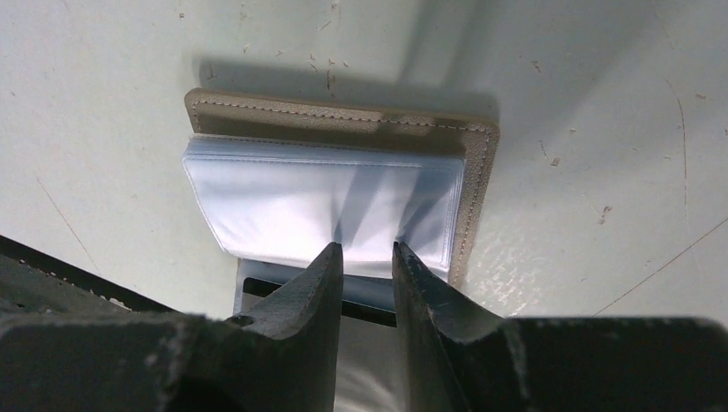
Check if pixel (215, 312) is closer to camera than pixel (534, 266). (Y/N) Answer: N
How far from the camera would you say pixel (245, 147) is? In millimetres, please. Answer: Estimated at 131 millimetres.
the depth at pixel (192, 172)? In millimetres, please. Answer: About 136 millimetres.
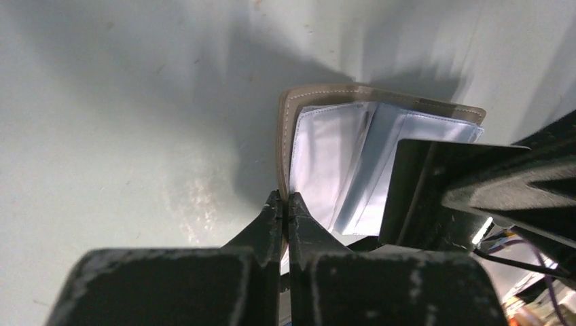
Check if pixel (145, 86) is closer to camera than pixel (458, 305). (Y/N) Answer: N
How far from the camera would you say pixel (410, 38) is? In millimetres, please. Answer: Estimated at 150 millimetres.
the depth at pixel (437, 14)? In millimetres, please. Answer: About 149 millimetres.
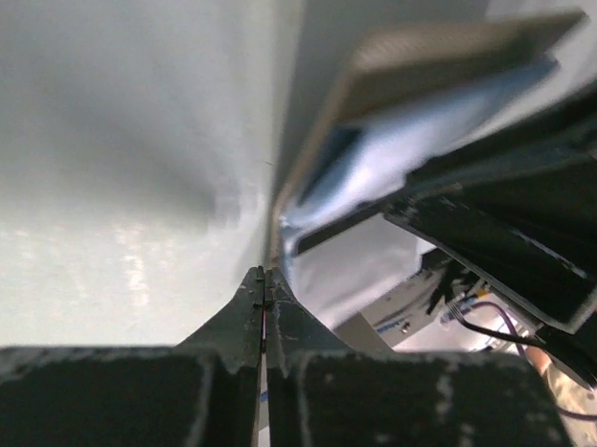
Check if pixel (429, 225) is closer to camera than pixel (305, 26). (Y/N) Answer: N
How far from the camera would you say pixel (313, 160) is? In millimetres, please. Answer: Estimated at 139 millimetres.
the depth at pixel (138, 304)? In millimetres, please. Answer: About 144 millimetres.
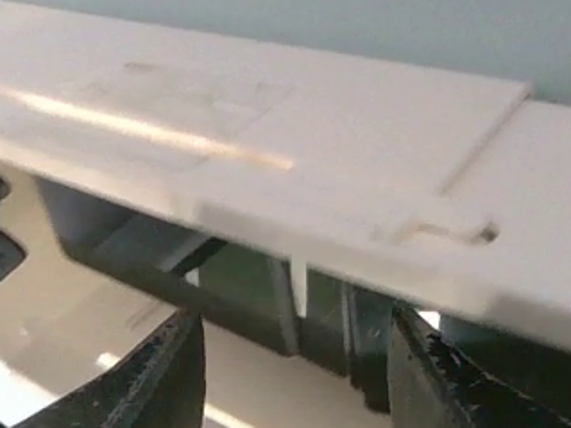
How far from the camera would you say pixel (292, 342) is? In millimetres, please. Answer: Estimated at 203 millimetres.
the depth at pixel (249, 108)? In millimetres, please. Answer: About 147 millimetres.
